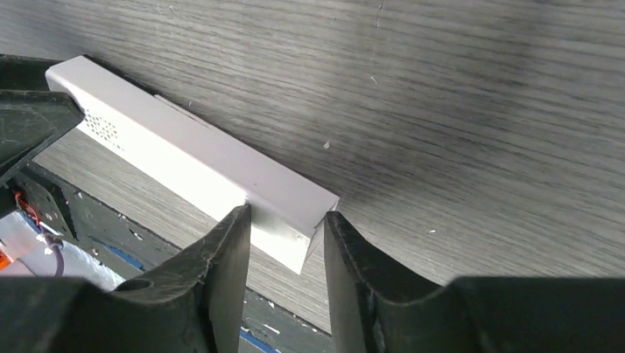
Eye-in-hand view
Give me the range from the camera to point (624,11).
About 8 centimeters.
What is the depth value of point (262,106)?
About 15 centimeters.
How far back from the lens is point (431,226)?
About 14 centimeters.
